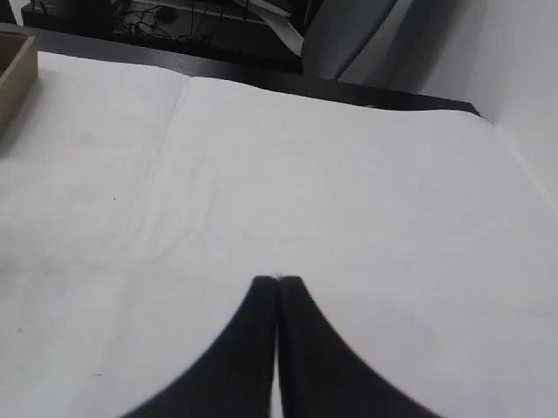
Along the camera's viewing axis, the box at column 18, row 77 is 393 mm out.
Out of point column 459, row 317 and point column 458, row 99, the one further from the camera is point column 458, row 99.
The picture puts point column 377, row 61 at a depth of 842 mm.
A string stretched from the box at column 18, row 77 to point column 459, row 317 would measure 422 mm.
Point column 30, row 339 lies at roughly 234 mm from the camera.
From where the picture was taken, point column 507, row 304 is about 322 mm away.
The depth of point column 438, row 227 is 376 mm.
